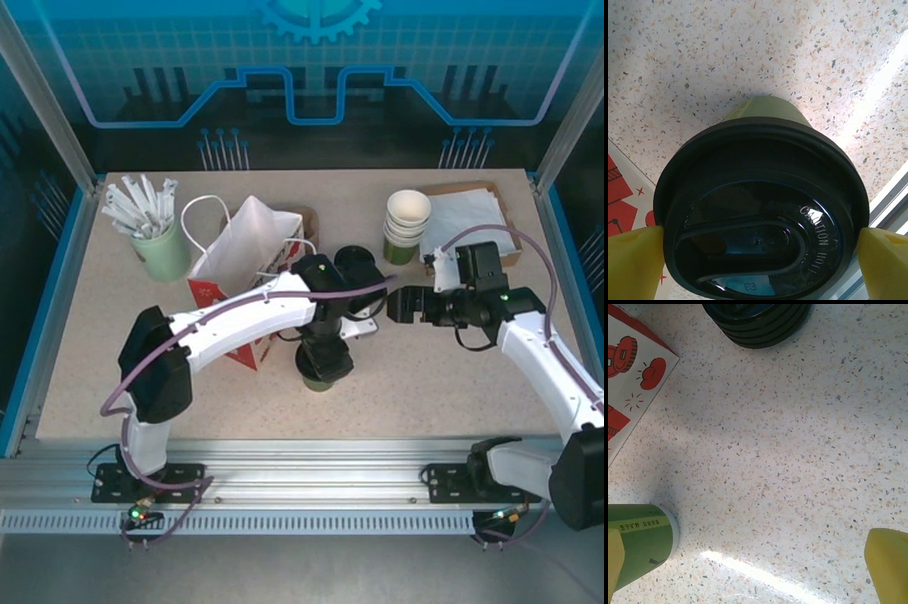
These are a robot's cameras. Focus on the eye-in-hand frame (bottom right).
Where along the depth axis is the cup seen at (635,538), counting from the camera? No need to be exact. About 9 in
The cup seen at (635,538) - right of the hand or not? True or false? False
